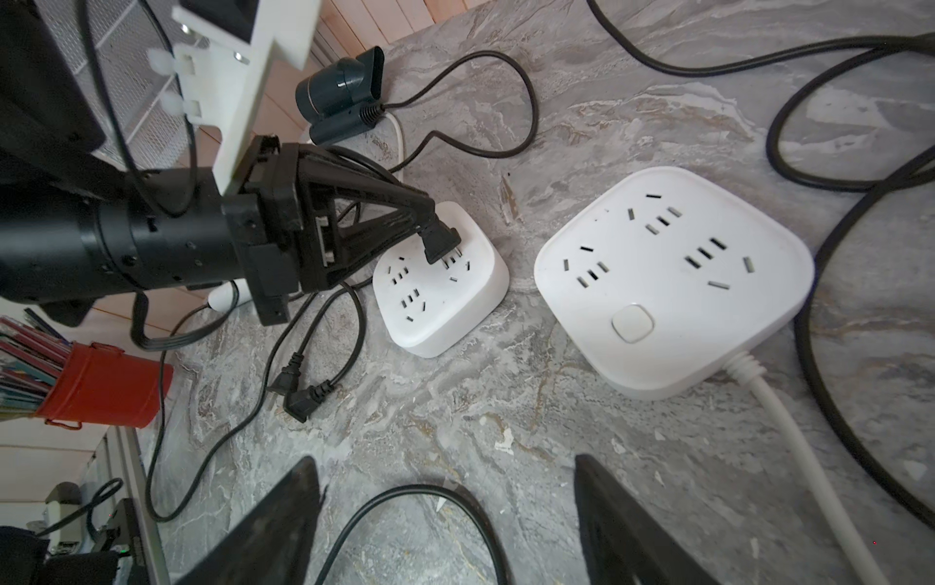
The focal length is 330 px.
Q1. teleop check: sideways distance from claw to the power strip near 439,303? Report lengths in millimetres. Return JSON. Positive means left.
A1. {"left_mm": 8}

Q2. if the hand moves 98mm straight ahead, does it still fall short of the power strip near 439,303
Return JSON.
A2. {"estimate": true}

